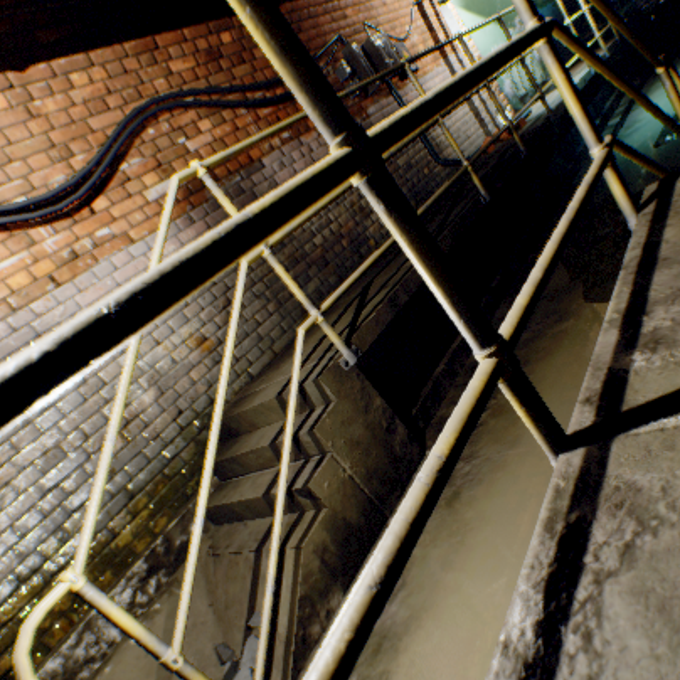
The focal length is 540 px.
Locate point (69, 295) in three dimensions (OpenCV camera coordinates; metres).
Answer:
(-1.71, -0.27, 3.81)

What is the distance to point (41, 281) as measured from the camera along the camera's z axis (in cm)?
373

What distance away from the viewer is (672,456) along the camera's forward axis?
2.82 feet

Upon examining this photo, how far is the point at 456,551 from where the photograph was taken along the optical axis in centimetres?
259

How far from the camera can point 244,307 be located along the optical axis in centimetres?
461

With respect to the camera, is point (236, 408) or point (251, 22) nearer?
point (251, 22)

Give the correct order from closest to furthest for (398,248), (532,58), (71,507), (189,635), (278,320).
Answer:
(189,635) → (71,507) → (278,320) → (398,248) → (532,58)

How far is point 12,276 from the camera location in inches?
143

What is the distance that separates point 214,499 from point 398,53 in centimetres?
588

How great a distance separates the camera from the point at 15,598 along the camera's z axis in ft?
10.2

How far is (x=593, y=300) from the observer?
3.85 m

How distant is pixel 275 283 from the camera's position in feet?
16.0

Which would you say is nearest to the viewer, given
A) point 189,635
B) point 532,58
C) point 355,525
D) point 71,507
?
point 355,525

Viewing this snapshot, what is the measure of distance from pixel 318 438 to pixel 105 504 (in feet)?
5.04

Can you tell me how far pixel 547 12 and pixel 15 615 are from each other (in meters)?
13.9

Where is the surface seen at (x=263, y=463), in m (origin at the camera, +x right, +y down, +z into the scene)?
(-0.46, 0.78, 3.43)

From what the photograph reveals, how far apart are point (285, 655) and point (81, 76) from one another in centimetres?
402

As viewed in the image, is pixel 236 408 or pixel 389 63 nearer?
pixel 236 408

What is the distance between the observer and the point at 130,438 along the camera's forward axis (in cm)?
375

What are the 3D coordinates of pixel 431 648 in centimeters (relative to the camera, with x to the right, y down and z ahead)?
(39, 132, 218)

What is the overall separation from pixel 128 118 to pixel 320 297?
6.54ft

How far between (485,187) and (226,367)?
3302 millimetres
